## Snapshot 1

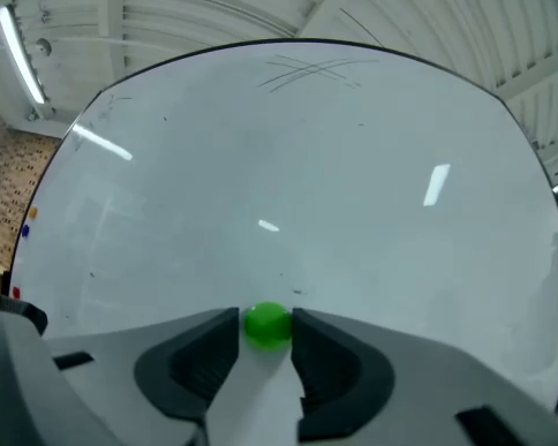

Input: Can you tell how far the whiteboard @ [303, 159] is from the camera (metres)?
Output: 0.146
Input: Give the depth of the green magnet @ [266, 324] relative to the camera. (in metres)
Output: 0.101
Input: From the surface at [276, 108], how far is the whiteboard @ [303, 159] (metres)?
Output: 0.079
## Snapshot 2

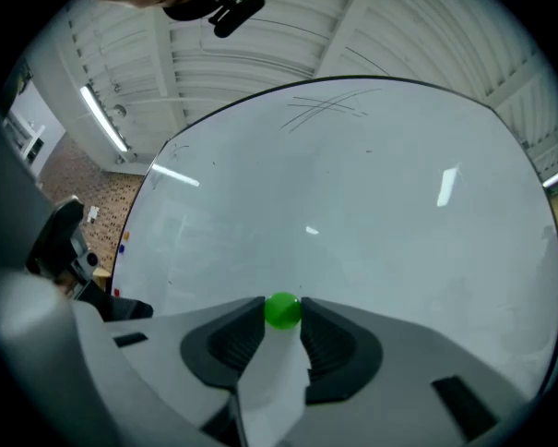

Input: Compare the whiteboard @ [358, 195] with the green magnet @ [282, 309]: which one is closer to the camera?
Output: green magnet
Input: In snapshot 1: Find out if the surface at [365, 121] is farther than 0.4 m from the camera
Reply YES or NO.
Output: NO
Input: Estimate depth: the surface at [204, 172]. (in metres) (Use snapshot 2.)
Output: 0.224
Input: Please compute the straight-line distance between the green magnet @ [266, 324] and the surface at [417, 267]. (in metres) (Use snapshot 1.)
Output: 0.116
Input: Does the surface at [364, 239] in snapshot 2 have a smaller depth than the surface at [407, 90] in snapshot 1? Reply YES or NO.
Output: YES
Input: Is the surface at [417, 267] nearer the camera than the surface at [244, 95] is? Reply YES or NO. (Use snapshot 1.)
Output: YES
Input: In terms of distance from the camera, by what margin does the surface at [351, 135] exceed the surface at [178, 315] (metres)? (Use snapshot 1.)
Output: 0.048
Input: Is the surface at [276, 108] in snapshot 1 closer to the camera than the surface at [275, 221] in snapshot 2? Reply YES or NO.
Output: NO
